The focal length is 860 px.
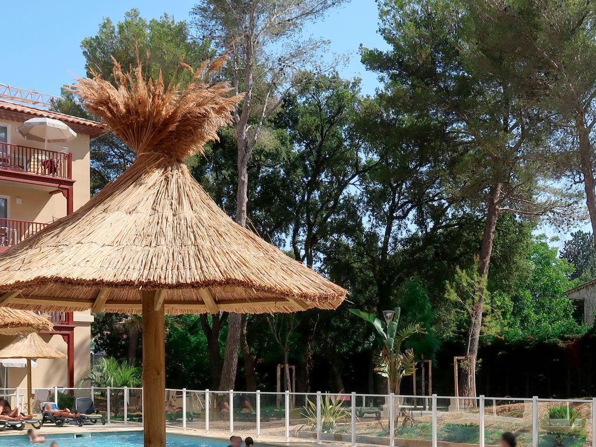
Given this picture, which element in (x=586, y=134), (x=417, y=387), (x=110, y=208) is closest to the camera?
(x=110, y=208)

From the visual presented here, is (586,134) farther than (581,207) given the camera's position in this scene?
No

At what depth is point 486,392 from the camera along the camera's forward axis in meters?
36.2

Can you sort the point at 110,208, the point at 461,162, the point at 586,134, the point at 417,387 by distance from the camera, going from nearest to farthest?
1. the point at 110,208
2. the point at 586,134
3. the point at 461,162
4. the point at 417,387

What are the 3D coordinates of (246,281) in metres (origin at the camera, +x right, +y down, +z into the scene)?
(-0.30, 0.34, 5.01)

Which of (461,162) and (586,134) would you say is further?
(461,162)

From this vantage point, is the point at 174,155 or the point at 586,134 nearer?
the point at 174,155

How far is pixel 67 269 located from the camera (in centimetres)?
491

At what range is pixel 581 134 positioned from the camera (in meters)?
23.6

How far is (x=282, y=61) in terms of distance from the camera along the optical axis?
106ft

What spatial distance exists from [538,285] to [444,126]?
17723mm

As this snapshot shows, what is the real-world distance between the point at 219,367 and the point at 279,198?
800cm

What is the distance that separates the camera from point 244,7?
30.9 m

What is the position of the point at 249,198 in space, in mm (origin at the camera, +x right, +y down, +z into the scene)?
(-2131, -1103, 38268)

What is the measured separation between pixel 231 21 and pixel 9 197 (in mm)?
10396

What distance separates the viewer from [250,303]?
257 inches

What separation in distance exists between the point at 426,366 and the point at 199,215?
3154 centimetres

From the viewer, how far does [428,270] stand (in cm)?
3587

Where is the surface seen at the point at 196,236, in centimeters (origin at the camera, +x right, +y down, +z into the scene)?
(-62, 8, 527)

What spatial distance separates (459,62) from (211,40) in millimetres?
9199

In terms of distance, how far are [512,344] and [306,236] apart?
10.4 metres

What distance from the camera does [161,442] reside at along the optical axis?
17.4ft

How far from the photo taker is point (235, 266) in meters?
5.15
